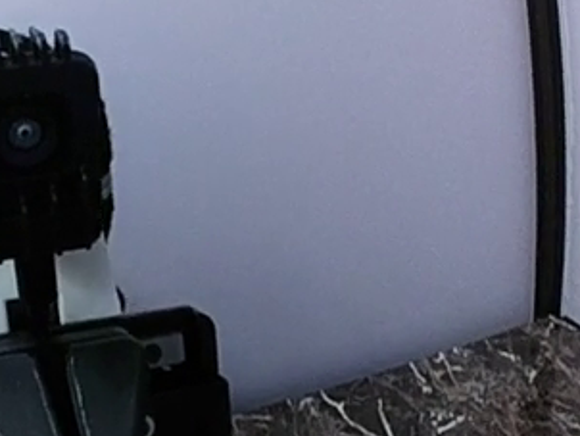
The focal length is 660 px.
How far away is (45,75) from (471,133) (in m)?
0.724

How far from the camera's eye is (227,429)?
19.5 centimetres

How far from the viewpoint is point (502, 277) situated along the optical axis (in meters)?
0.875

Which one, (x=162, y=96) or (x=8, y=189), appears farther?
(x=162, y=96)

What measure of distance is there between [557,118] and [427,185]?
0.673 ft

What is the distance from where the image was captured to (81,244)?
15.3 centimetres

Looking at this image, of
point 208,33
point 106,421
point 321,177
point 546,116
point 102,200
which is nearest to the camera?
point 106,421

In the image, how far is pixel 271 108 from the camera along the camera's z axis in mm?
700

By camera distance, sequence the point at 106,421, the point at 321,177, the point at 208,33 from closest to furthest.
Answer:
the point at 106,421 → the point at 208,33 → the point at 321,177

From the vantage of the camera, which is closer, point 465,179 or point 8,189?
point 8,189

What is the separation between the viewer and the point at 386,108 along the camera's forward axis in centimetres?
74.9

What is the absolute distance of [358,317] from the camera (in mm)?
806

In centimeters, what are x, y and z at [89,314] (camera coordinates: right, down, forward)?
(-5.6, 2.7, 17.6)

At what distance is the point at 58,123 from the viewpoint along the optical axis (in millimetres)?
143

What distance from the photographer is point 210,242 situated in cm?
71.3

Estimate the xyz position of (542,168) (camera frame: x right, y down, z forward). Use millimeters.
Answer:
(338, -71, 841)

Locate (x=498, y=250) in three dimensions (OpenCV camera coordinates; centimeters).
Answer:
(28.1, 3.9, 85.9)

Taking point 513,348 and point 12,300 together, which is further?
point 513,348

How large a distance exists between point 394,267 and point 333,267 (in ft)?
0.276

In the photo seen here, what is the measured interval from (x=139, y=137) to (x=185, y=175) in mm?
64

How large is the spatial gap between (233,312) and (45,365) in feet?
1.963

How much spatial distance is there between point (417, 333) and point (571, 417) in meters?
0.252

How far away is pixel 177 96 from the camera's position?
661 millimetres
